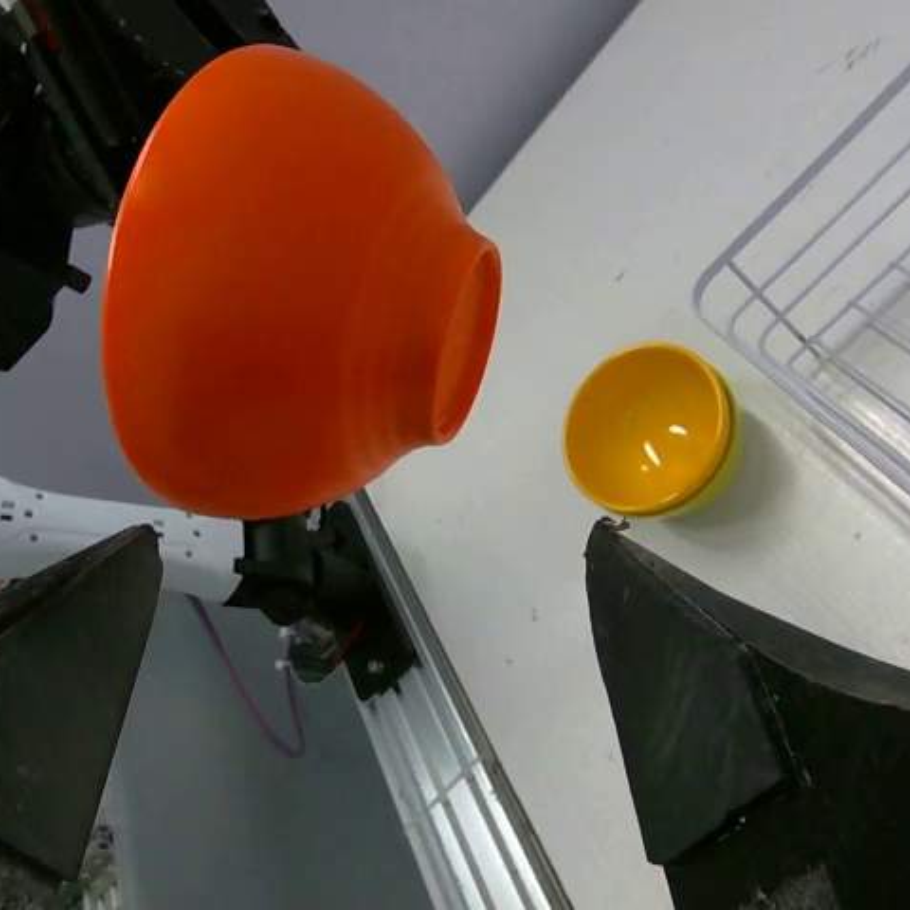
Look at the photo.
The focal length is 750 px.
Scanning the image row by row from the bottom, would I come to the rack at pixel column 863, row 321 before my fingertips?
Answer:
no
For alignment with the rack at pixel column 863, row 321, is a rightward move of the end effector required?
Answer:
yes
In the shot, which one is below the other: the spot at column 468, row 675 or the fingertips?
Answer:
the spot at column 468, row 675
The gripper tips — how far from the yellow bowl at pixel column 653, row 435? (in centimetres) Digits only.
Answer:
40.1
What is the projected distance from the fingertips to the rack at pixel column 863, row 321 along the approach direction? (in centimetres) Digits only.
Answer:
27.6
